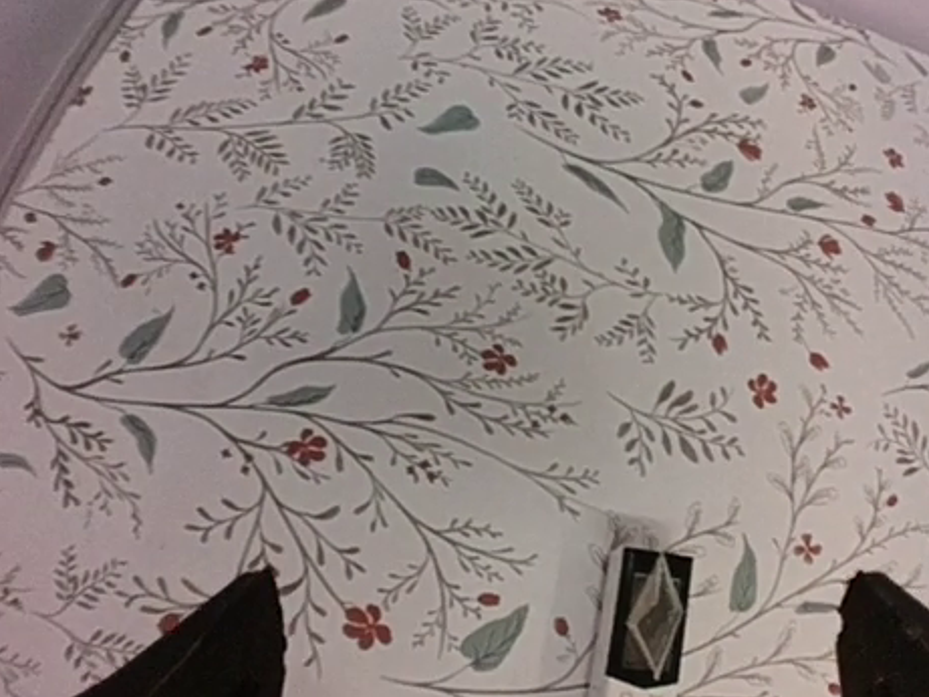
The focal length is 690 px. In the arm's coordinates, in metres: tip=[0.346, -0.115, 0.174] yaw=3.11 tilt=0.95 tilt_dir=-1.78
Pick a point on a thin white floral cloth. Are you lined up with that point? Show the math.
Thin white floral cloth: pixel (456, 250)
Going straight down, the gripper lands at: (454, 606)
Error right in the image: about -0.006 m
Error up in the image: about 0.159 m
Image right, in the arm's axes = (cos(yaw), sin(yaw)) = (cos(3.11), sin(3.11)) = (-1.000, 0.032)
Image up, in the arm's axes = (-sin(yaw), cos(yaw)) = (-0.032, -1.000)
Move = error right * image right + error up * image up = -0.006 * (-1.000, 0.032) + 0.159 * (-0.032, -1.000) = (0.001, -0.159) m
New position = tip + move = (0.346, -0.115) + (0.001, -0.159) = (0.347, -0.274) m
Distance to move = sqrt(0.001^2 + (-0.159)^2) = 0.159 m
Lined up (within 0.02 m)? 0.159 >= 0.02, so no
